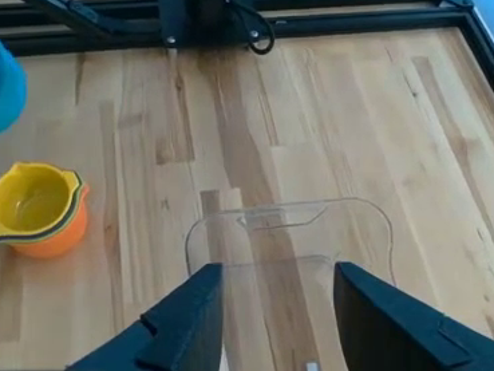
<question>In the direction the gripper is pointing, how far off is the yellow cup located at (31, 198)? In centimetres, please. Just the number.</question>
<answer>29.4</answer>
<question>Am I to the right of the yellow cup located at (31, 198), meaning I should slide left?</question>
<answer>yes</answer>
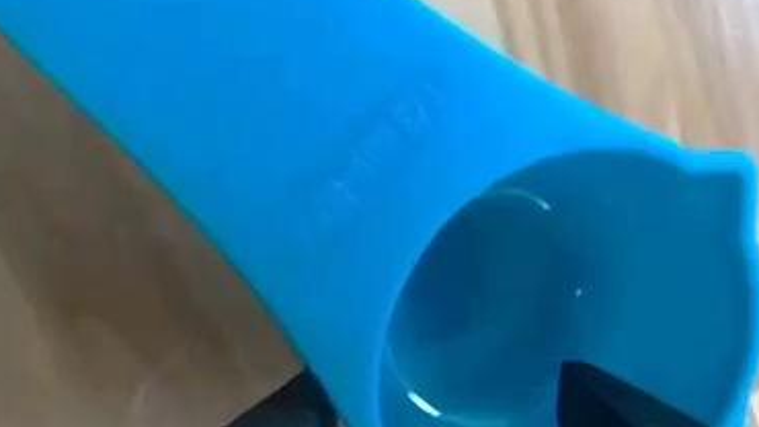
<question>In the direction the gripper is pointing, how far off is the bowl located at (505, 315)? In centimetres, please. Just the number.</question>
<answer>1.5</answer>
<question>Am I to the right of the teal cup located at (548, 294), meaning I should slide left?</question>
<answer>no</answer>
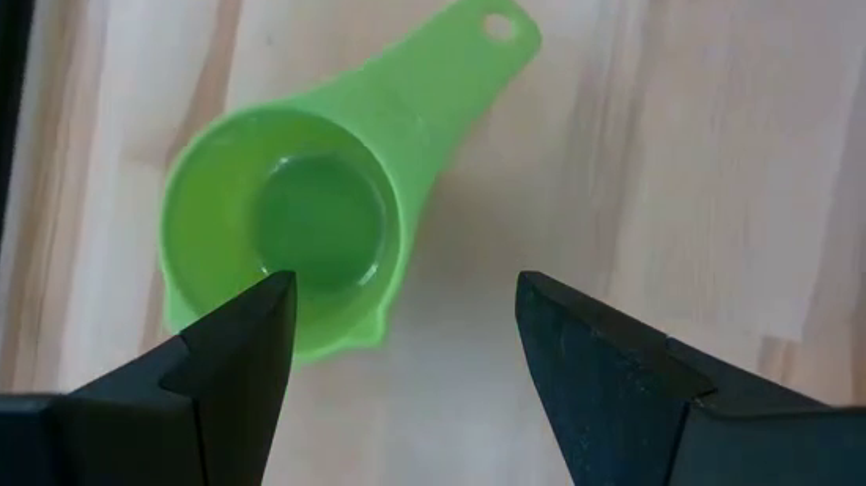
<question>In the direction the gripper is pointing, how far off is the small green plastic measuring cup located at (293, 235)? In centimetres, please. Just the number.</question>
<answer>8.8</answer>
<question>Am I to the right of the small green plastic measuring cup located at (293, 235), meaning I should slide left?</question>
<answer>yes</answer>
